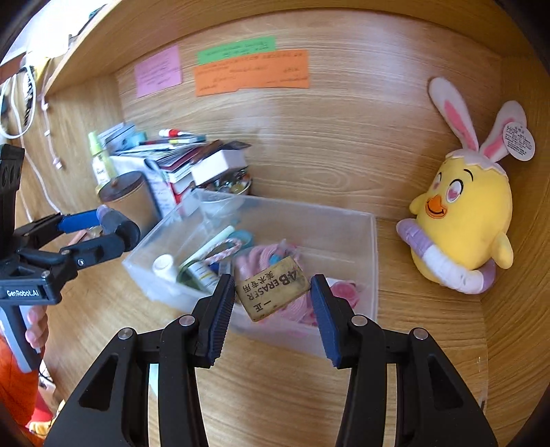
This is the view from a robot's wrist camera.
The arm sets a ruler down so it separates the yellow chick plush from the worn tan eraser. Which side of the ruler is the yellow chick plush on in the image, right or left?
Right.

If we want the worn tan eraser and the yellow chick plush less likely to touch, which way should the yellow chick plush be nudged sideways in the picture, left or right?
Right.

